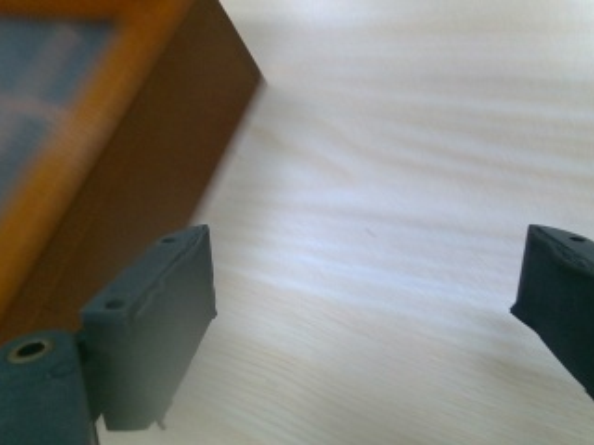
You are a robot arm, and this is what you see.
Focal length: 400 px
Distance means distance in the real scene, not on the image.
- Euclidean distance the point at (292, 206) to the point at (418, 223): 6 cm.
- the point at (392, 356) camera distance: 15 cm.
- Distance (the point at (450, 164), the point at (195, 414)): 15 cm.
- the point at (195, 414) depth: 17 cm.
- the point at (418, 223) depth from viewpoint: 17 cm.
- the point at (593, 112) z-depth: 16 cm.
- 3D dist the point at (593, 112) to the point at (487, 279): 9 cm.
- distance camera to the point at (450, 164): 17 cm.
